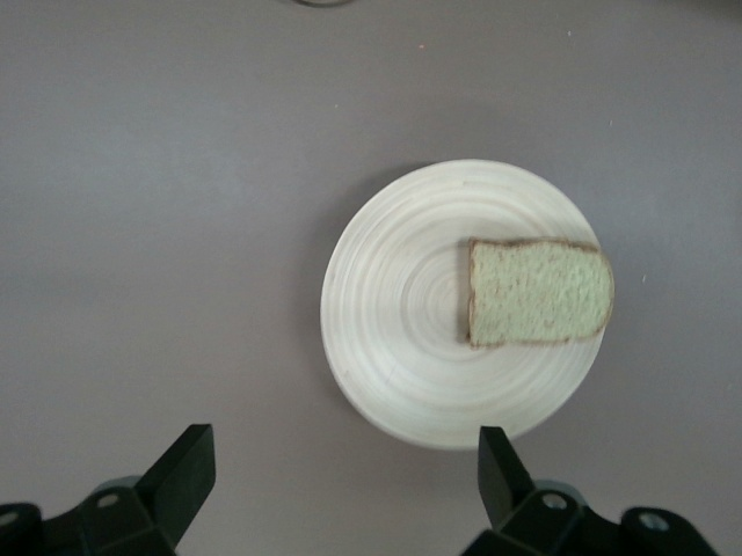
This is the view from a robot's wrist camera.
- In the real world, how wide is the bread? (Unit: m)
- 0.143 m
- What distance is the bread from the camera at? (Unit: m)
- 0.463 m
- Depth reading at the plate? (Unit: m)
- 0.480 m
